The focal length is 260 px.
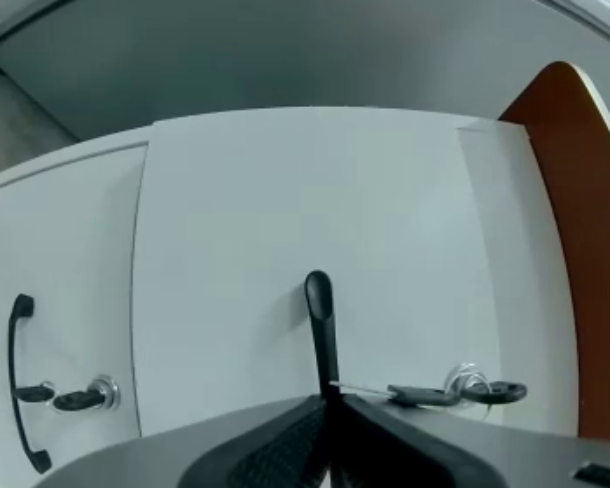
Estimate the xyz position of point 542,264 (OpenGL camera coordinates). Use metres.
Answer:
(0.149, -0.011, -0.130)

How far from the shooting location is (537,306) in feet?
0.402

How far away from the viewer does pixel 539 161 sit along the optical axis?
0.147 meters

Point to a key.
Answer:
[469, 390]

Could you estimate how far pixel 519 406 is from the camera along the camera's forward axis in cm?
10.6

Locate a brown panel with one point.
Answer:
[591, 278]

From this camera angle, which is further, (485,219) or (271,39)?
(271,39)

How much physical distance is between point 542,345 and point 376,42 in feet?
1.541

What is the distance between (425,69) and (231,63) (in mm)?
345

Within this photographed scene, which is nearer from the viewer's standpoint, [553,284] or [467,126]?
[553,284]

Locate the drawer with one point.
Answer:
(292, 207)

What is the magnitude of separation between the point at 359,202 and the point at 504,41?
0.473m

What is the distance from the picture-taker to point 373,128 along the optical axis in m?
0.154

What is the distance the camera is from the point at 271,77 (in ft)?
1.493

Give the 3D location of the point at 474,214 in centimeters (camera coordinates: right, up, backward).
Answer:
(10.0, 1.9, -13.9)

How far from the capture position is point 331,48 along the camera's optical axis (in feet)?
1.275

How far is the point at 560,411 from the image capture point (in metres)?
0.102

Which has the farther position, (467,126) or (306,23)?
(306,23)

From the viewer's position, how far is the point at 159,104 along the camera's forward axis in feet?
1.615

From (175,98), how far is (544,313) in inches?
25.20
